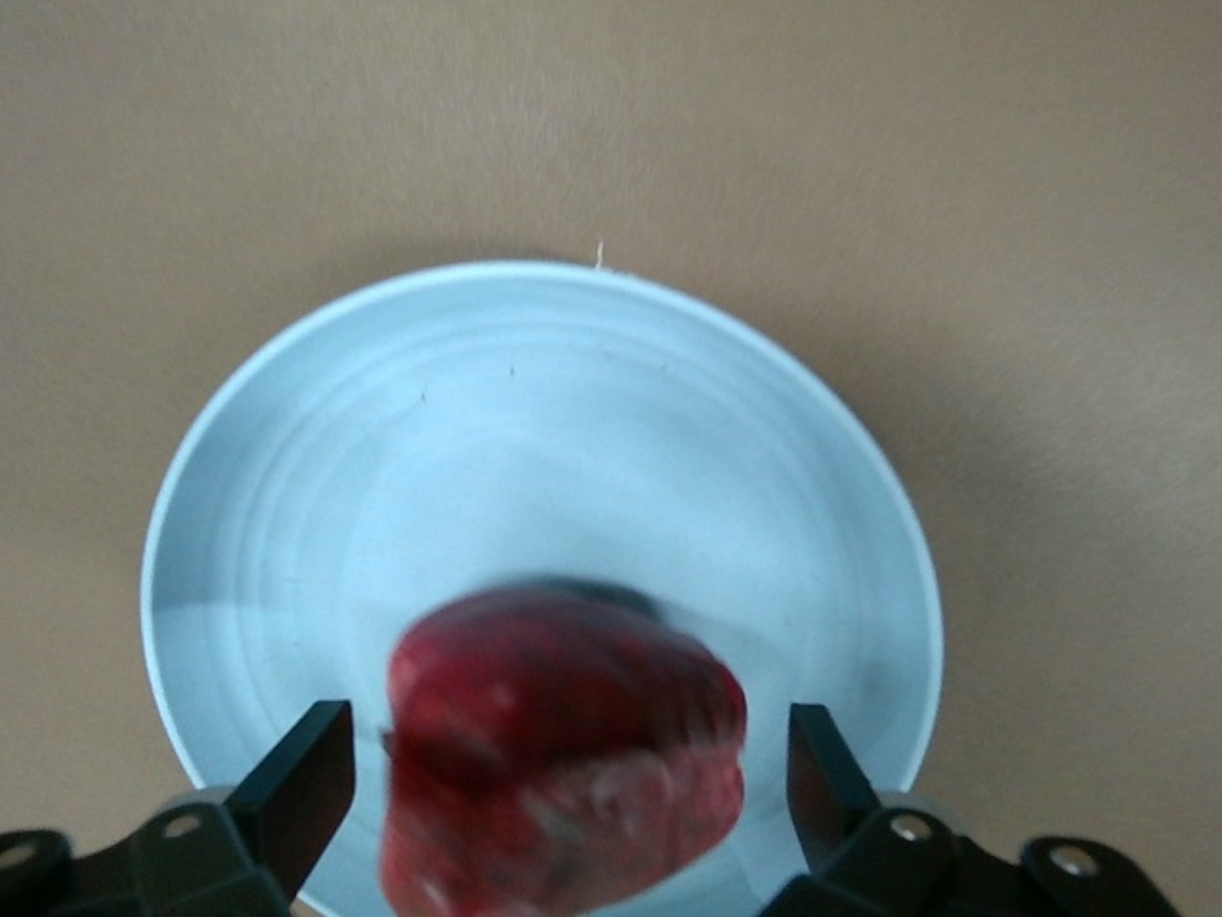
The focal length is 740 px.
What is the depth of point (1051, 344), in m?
0.179
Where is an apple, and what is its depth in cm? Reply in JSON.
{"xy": [564, 757], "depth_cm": 13.8}
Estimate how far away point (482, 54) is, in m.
0.170
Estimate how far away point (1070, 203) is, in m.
0.170
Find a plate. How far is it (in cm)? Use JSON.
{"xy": [535, 440], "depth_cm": 18.8}
